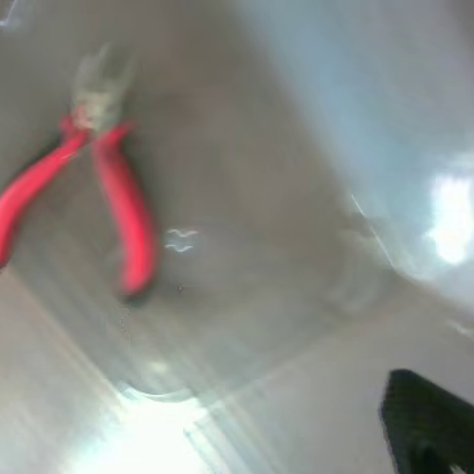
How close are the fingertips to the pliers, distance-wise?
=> 13.8 centimeters away.
